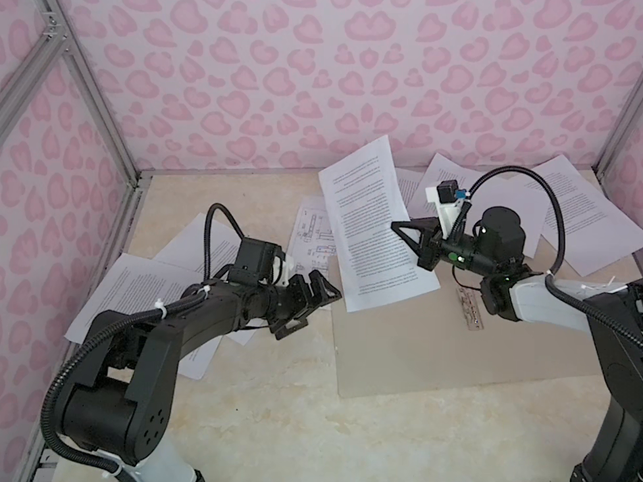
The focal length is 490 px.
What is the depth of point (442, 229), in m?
0.809
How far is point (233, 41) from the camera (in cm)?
100.8
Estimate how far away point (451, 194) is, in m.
0.787
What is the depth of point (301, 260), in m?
1.067
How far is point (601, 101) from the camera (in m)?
1.119
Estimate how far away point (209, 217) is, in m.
0.792
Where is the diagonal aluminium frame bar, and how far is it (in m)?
(31, 65), 0.860 m
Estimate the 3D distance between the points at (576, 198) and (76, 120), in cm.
113.5
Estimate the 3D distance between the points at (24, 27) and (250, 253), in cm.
59.3
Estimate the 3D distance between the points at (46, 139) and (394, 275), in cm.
71.1
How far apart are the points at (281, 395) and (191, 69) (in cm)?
69.0
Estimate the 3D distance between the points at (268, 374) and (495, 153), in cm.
76.5
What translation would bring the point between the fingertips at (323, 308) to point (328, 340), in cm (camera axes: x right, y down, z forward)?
0.8, 6.6, 1.9
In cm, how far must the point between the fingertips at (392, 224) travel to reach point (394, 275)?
9.5
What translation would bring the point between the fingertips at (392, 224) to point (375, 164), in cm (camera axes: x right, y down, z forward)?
-3.0, -10.9, 1.8
